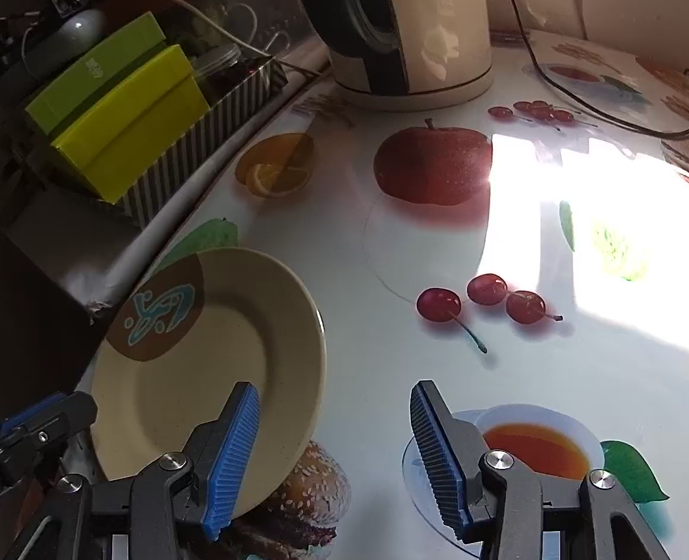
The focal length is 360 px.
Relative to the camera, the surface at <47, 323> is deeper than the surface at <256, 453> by 58.4cm.
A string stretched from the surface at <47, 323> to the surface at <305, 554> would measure 97.6cm.
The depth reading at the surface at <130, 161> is 27.8cm.
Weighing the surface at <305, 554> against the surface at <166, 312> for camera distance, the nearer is the surface at <305, 554>.
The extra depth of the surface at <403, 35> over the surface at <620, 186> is 3.3cm.
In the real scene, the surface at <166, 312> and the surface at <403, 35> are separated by 23.7cm, point to point.
